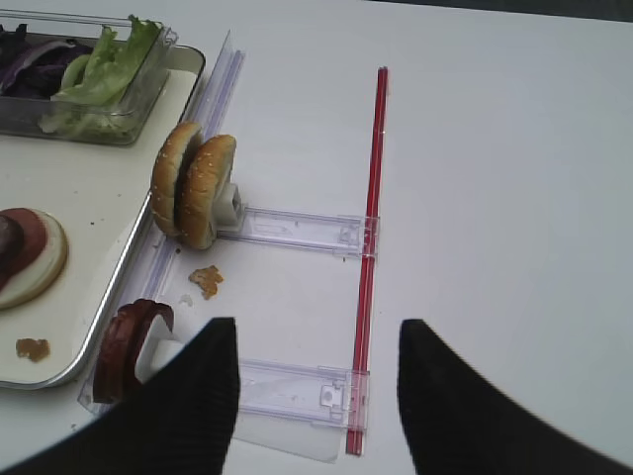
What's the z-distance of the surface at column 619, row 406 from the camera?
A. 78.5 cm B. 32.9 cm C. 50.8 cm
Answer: B
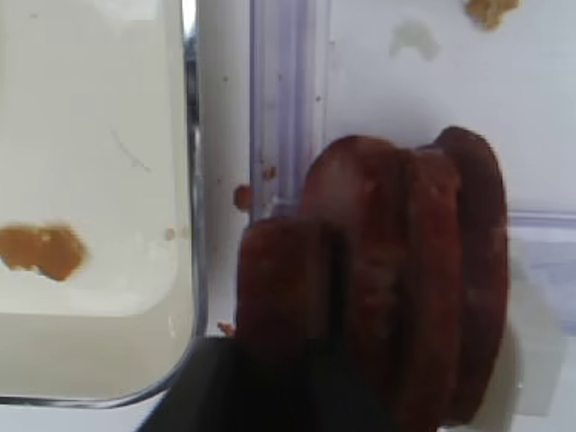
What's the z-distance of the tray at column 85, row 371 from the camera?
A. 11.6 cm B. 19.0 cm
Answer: B
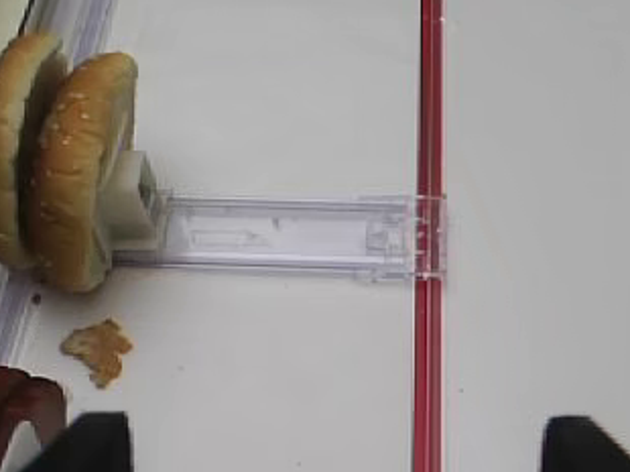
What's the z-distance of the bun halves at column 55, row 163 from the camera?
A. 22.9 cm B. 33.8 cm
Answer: B
